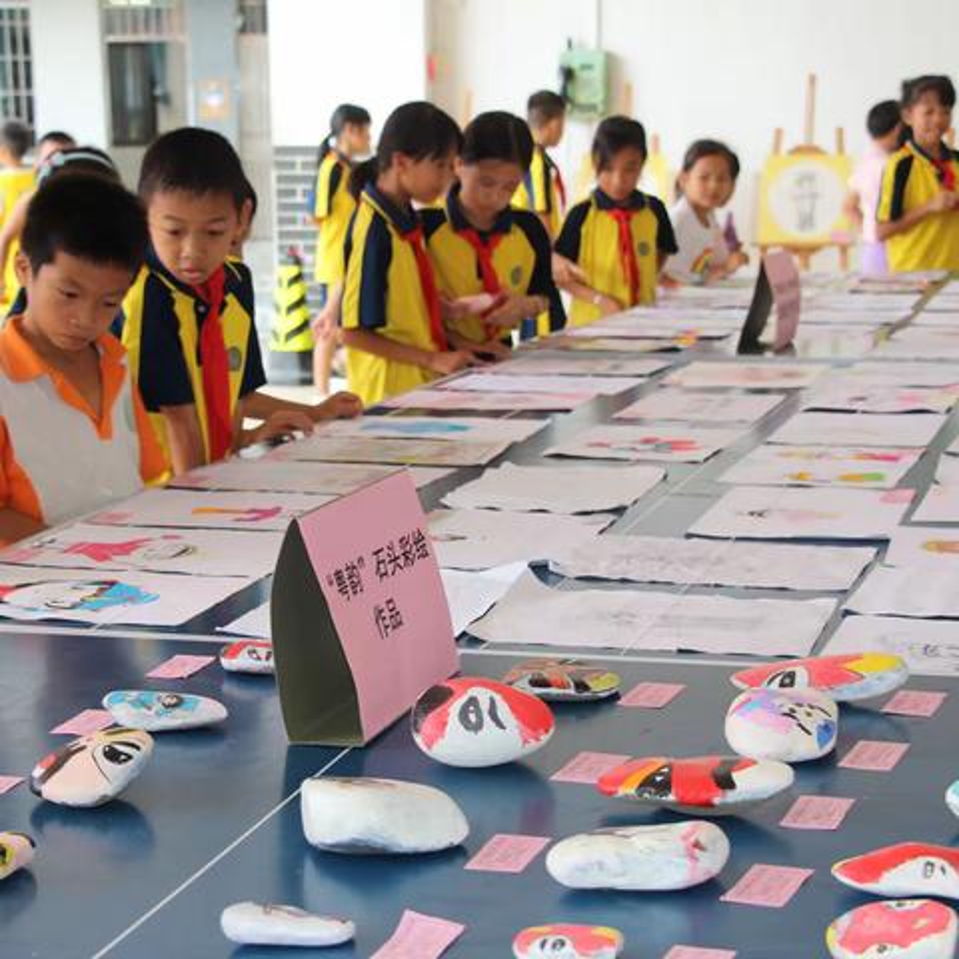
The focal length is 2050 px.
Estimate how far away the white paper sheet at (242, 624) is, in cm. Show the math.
Opposite edges: (217, 631), (269, 602)
Real span ≈ 6.3 cm
Span in the image = √((269 − 217)² + (631 − 602)²) = 60 px
Distance = focal length × real span / span in the image = 2050 × 6.3 / 60 = 215.2 cm
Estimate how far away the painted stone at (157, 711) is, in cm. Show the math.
Opposite edges: (106, 711), (227, 711)
Real span ≈ 10.7 cm
Span in the image = 227 − 106 = 121 px
Distance = focal length × real span / span in the image = 2050 × 10.7 / 121 = 181.3 cm
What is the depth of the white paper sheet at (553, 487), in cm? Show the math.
Opposite edges: (457, 487), (653, 487)
Real span ≈ 28.0 cm
Span in the image = 653 − 457 = 196 px
Distance = focal length × real span / span in the image = 2050 × 28.0 / 196 = 292.9 cm
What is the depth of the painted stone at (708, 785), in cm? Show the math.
Opposite edges: (596, 784), (793, 784)
Real span ≈ 14.8 cm
Span in the image = 793 − 596 = 197 px
Distance = focal length × real span / span in the image = 2050 × 14.8 / 197 = 154.0 cm
